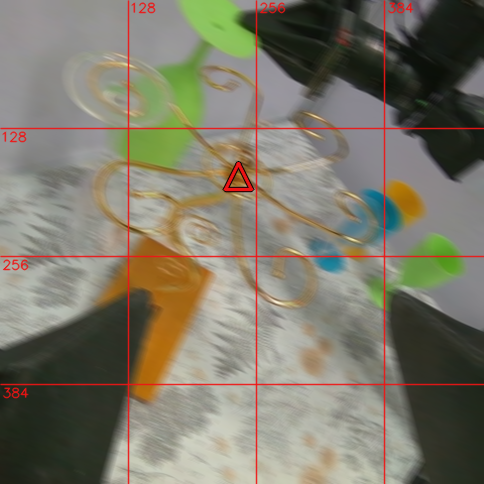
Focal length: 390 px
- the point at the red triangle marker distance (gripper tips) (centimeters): 18.5
